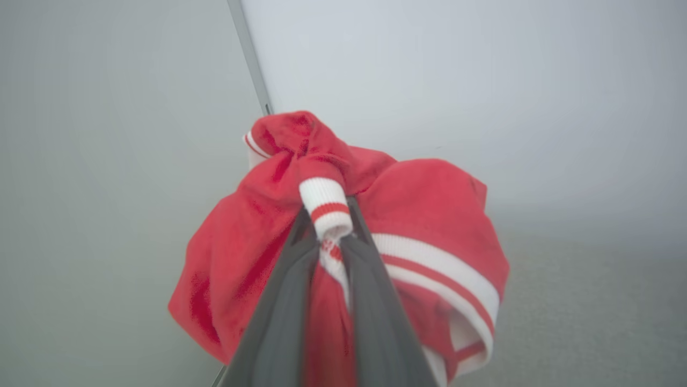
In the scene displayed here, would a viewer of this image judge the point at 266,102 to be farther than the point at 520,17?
Yes

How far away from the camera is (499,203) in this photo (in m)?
0.508

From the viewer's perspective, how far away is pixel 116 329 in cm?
33.4

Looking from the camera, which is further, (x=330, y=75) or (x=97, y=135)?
(x=330, y=75)

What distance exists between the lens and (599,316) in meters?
0.279

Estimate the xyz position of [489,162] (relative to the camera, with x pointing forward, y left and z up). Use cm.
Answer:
(46.9, -26.6, 4.1)

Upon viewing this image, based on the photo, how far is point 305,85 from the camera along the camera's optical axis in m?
0.519

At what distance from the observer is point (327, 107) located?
0.531 meters

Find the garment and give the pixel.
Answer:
(429,198)

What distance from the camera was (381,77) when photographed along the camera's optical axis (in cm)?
45.5

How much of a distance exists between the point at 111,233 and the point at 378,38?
0.465 meters

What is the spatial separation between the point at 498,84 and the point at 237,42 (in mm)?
431

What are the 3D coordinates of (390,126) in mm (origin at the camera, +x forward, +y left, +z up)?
(503, -94, 112)

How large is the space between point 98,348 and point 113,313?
46mm

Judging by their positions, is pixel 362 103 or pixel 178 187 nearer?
pixel 178 187

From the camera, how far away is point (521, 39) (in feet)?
1.149

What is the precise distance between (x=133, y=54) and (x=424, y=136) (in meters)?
0.452

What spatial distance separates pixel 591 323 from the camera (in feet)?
0.899
